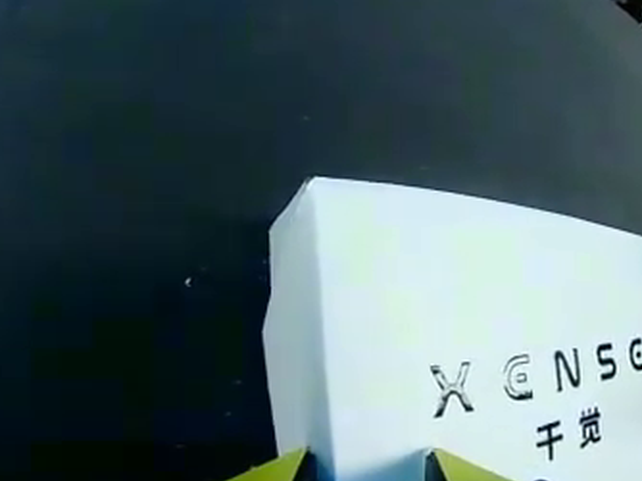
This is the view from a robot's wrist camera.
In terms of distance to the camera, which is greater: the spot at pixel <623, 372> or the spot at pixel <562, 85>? the spot at pixel <562, 85>
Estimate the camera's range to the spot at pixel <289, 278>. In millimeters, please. 115 millimetres
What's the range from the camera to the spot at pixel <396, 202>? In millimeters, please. 117 millimetres
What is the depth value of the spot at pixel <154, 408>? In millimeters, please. 115 millimetres
